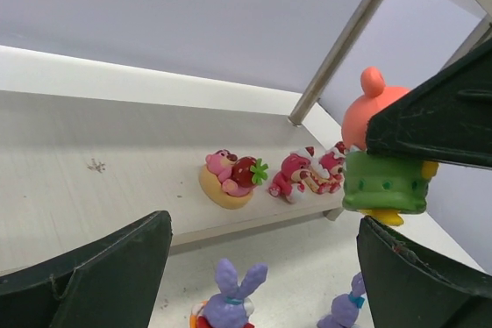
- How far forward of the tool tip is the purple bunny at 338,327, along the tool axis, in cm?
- Along where the gripper points, the separation between its tips and the purple bunny at 338,327 is 3.2 cm.
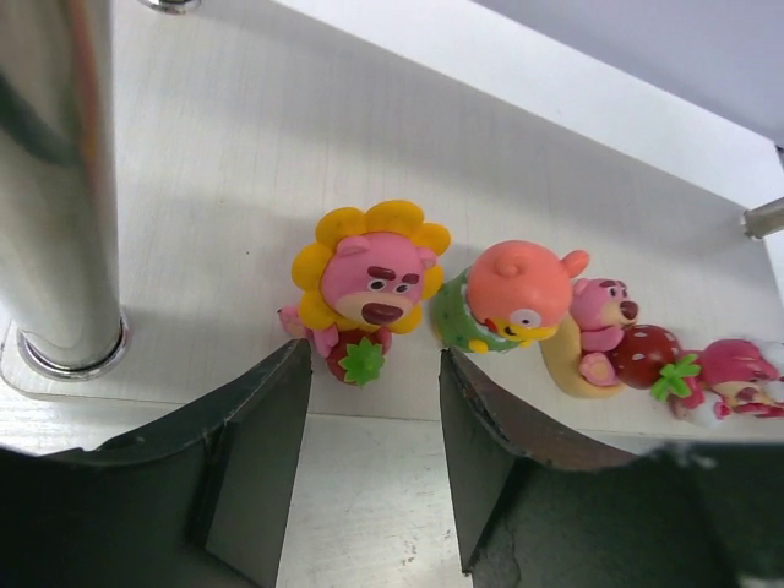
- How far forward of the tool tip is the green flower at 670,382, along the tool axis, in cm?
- Along where the gripper points, the separation between its tips and the green flower at 670,382 is 2.6 cm.
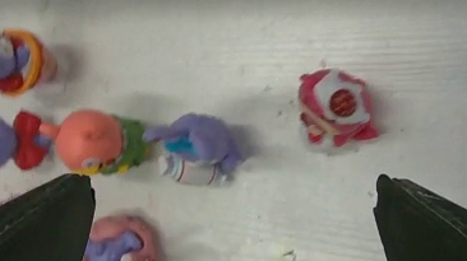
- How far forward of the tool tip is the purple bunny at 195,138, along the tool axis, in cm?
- Along where the gripper points, the separation between its tips and the purple bunny at 195,138 is 7.3 cm.
